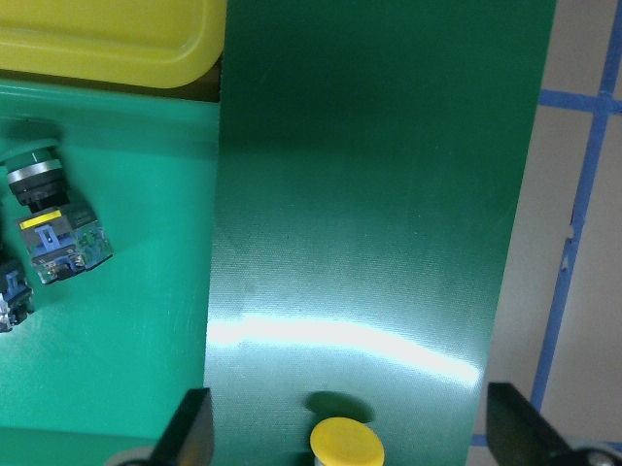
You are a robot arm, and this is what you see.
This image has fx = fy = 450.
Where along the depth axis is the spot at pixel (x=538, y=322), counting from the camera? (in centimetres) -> 31.8 cm
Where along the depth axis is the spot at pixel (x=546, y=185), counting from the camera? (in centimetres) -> 29.8 cm
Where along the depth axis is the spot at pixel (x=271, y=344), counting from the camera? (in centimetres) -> 23.4 cm
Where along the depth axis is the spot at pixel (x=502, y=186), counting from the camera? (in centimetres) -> 22.1 cm
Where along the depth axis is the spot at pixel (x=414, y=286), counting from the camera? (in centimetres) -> 23.0 cm
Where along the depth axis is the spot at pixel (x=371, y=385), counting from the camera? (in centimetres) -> 24.1 cm
